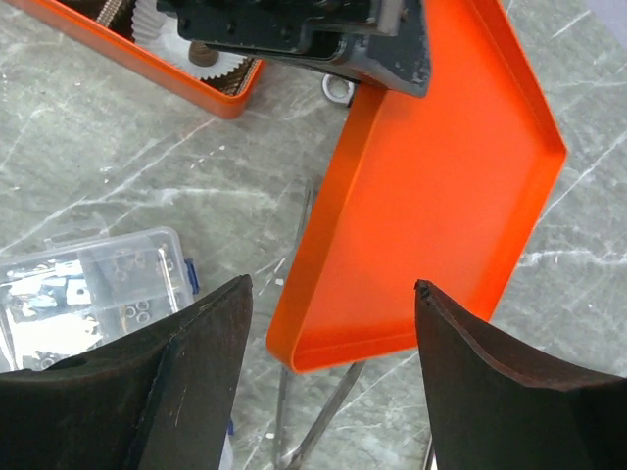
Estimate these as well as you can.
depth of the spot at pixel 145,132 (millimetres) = 358
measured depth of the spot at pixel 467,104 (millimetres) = 256
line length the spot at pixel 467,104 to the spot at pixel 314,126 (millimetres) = 164
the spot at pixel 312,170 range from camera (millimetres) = 391
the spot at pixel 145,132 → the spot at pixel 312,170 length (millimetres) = 142
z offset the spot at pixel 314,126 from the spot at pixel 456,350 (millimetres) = 301
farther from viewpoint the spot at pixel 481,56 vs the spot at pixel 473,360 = spot at pixel 481,56
